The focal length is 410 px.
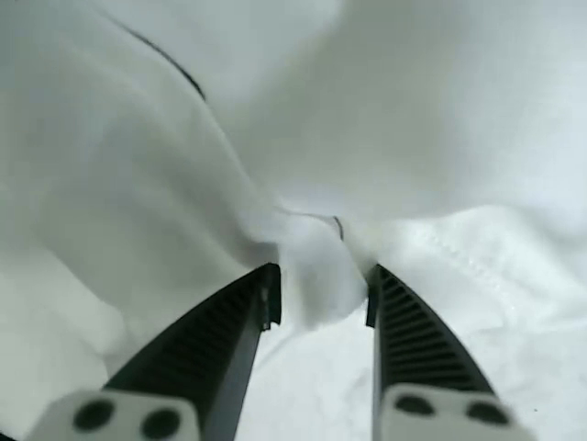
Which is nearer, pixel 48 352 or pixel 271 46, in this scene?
pixel 271 46

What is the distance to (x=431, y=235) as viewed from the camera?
0.450ft

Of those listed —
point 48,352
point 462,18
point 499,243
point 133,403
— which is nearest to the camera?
point 133,403

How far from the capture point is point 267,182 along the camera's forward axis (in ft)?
0.437

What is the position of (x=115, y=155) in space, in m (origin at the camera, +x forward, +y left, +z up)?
(0.131, 0.059, 0.020)

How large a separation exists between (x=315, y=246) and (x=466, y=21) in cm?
7.8

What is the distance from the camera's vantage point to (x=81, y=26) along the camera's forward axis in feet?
0.358

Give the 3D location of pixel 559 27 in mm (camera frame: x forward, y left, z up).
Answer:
(101, -63, 48)

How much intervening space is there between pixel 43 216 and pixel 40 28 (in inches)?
2.49

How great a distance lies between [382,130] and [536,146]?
1.73 inches

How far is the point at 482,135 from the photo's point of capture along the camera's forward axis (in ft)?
0.386

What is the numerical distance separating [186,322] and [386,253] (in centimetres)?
7.1

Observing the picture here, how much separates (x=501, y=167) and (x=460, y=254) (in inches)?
1.30

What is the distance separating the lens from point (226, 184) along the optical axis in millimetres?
133

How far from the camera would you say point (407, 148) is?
12.1 cm

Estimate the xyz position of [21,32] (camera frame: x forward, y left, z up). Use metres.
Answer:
(0.110, 0.075, 0.050)

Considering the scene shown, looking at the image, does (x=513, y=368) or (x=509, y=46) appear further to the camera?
(x=513, y=368)

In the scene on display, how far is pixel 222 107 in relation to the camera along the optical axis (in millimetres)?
119

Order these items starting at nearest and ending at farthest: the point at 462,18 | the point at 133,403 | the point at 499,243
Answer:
the point at 133,403 → the point at 462,18 → the point at 499,243

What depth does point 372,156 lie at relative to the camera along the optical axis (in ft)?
0.404

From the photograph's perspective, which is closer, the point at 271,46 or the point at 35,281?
the point at 271,46

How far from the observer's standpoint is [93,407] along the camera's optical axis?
73 mm

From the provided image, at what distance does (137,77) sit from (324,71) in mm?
53
